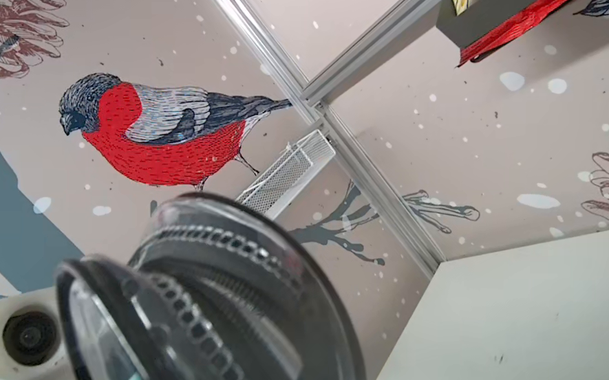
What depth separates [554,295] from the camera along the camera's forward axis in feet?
2.075

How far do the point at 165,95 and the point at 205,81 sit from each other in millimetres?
78

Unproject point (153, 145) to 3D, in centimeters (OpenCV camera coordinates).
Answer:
(-24.4, -7.0, 75.9)

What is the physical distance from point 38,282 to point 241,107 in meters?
0.411

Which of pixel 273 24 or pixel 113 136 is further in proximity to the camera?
pixel 273 24

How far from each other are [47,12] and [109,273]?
774 millimetres

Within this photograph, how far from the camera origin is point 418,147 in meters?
0.839

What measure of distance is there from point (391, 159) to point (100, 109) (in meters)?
0.521

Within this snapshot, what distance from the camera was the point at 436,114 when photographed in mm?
773

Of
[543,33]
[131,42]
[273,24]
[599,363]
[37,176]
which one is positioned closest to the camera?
[599,363]

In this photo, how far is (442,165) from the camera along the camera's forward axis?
83.1 centimetres

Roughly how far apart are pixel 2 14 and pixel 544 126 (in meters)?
0.817

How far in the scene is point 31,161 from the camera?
66.9 cm

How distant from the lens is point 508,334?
643 mm

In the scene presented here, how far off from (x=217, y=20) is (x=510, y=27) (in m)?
0.573

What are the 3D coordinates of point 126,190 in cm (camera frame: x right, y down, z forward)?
(-27.2, -0.2, 72.5)

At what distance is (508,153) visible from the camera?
0.732 metres

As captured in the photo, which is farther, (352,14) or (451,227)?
(451,227)

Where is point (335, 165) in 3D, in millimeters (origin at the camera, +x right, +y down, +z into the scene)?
(65, -50, 933)

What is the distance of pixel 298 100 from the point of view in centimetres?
90.3

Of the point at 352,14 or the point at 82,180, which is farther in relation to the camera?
the point at 352,14

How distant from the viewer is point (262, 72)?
0.896 meters

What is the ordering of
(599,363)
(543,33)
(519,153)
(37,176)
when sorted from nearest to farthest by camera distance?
(599,363)
(543,33)
(37,176)
(519,153)
